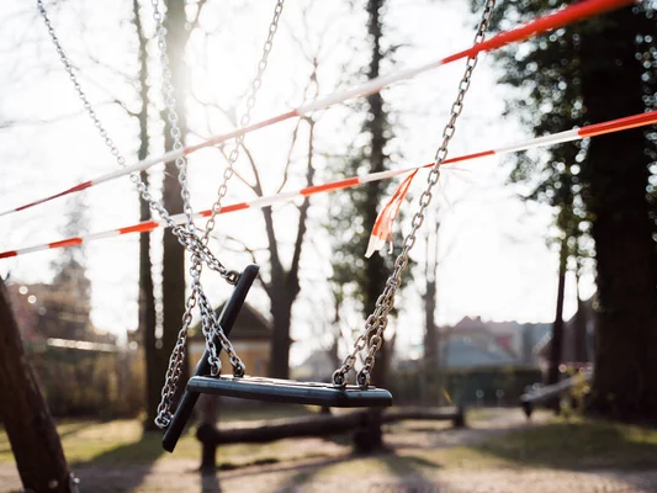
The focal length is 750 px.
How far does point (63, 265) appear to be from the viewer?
45.3 m

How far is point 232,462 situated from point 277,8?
7.88 meters

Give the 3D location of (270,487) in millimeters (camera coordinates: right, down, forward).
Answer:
(-630, 2621, 8119)

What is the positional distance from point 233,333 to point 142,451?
19864 millimetres

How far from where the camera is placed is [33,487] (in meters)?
5.53

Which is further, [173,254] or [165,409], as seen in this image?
[173,254]

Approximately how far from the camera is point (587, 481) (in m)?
8.04

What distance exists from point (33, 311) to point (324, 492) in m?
34.7

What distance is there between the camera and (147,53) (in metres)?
15.5

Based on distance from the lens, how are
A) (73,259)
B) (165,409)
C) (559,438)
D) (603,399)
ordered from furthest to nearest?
(73,259)
(603,399)
(559,438)
(165,409)

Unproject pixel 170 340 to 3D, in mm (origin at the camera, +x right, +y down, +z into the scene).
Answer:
(-2921, 1746, 13847)

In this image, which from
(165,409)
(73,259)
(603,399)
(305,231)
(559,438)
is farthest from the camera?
(73,259)

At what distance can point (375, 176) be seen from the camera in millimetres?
4520

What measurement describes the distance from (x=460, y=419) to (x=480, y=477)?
346 inches

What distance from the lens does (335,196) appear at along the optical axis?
921 inches

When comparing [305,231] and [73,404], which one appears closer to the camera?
[73,404]

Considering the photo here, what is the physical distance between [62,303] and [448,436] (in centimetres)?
2730

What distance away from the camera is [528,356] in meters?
76.0

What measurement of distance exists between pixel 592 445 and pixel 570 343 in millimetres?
44229

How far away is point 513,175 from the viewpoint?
15.2 meters

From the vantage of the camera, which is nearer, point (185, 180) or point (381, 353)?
point (185, 180)

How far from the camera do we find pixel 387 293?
8.57ft

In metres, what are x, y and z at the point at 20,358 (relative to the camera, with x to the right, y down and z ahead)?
(-2.27, 0.82, 5.52)
